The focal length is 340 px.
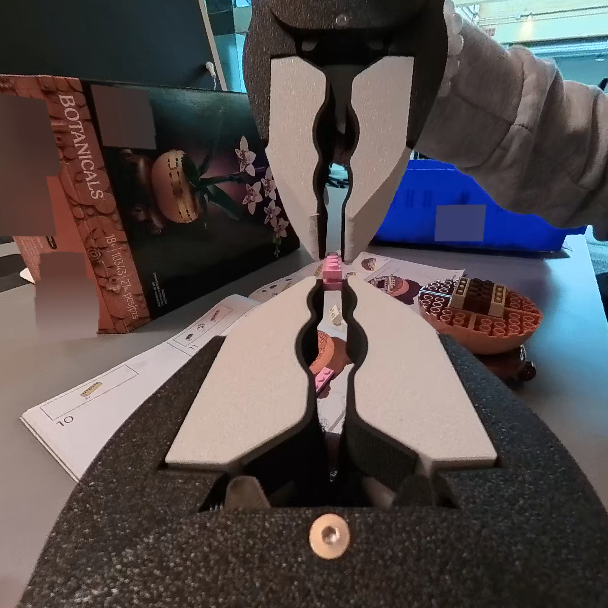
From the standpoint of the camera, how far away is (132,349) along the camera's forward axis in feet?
0.949

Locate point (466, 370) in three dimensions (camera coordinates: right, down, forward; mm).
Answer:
(40, 16, 79)

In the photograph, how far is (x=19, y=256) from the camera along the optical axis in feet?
1.617

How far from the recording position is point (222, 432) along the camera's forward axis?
71 millimetres

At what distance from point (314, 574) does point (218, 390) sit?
4.4 centimetres

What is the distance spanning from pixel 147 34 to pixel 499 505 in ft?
1.712

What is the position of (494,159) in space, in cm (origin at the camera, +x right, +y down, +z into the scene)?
(15.0, -11.3, 24.9)

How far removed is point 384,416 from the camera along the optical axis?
0.232 ft

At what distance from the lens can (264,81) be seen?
0.155m

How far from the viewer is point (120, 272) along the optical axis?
0.293 meters

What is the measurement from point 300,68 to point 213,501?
0.169 metres

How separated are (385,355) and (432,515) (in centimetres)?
4.1

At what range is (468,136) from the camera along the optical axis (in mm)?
239

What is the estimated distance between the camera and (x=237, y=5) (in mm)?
4698

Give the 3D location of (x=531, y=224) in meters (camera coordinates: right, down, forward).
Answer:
(0.298, -0.104, 0.412)

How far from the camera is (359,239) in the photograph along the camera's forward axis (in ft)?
0.486
